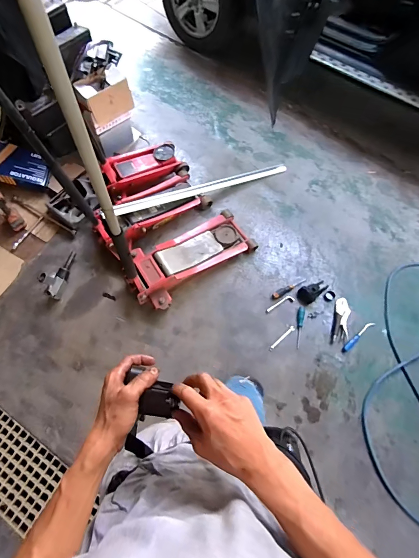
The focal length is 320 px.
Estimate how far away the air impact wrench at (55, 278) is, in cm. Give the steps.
Edge pixels: (72, 250), (53, 299)
True size parallel to the image plane: about 26.7 cm
Size in pixels = sqrt((72 - 53)^2 + (299 - 250)^2) = 53 px
Depth = focal length * true size / size in pixels = 320 * 26.7 / 53 = 161.2 cm
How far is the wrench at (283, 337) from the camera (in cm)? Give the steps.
Edge pixels: (269, 350), (294, 326)
True size parallel to the image plane: about 16.3 cm
Size in pixels = sqrt((294 - 269)^2 + (350 - 326)^2) = 35 px
Depth = focal length * true size / size in pixels = 320 * 16.3 / 35 = 149.0 cm
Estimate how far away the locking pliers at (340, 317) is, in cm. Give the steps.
Edge pixels: (344, 297), (339, 341)
True size parallel to the image plane: about 20.6 cm
Size in pixels = sqrt((344 - 339)^2 + (341 - 297)^2) = 44 px
Depth = focal length * true size / size in pixels = 320 * 20.6 / 44 = 149.8 cm
